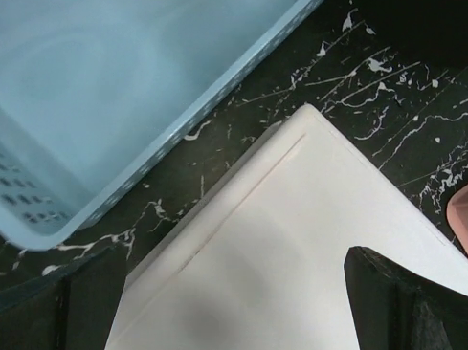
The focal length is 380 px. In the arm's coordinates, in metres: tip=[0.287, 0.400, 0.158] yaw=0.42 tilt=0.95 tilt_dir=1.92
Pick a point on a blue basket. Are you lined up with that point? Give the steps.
Blue basket: at (80, 77)
Going straight down, the gripper lands at: (226, 249)
Offset right in the picture: about -0.103 m
Offset up in the picture: about 0.123 m
Picture right, in the arm's axes = (cos(yaw), sin(yaw)) = (cos(0.42), sin(0.42)) = (0.913, 0.408)
Picture up, in the arm's axes = (-sin(yaw), cos(yaw)) = (-0.408, 0.913)
Move = offset right * picture right + offset up * picture up = -0.103 * (0.913, 0.408) + 0.123 * (-0.408, 0.913) = (-0.144, 0.070) m
Target = tip + move = (0.287, 0.400) + (-0.144, 0.070) = (0.143, 0.470) m
Length of the move = sqrt((-0.144)^2 + 0.070^2) = 0.160 m
Lined up (within 0.02 m)? 0.160 >= 0.02, so no
